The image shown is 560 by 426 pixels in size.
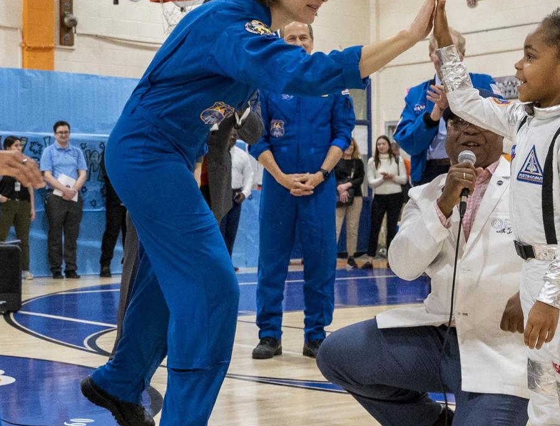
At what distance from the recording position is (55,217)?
11976 mm

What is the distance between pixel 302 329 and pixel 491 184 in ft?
13.5

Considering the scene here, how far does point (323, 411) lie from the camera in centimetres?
423

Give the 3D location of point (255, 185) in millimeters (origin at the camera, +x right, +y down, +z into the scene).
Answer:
(-346, -392, 14398)

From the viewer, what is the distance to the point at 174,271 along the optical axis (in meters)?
3.02

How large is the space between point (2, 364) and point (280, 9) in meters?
3.15

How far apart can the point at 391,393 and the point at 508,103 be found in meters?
0.99

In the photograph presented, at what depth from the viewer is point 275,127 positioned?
6.05 metres

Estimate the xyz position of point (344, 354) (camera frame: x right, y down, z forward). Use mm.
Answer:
(206, 453, 3227)

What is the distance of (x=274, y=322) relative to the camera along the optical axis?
5.87 metres

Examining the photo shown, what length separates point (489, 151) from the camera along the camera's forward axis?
10.3 feet

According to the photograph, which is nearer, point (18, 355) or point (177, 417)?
point (177, 417)

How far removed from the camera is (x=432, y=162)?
5.62m

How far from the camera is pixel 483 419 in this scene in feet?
9.45

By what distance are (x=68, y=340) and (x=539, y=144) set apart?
179 inches

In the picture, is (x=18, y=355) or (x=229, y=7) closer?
(x=229, y=7)

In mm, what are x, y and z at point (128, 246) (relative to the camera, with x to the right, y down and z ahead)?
(-631, 139, 4264)

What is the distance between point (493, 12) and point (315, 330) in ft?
34.9

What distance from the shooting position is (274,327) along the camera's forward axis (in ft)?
19.2

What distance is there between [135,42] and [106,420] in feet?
36.7

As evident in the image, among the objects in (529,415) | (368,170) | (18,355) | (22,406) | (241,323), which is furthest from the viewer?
(368,170)

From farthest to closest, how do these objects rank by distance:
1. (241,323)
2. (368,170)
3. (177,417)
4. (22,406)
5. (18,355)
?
(368,170) > (241,323) > (18,355) > (22,406) > (177,417)

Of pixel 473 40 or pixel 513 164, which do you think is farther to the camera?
pixel 473 40
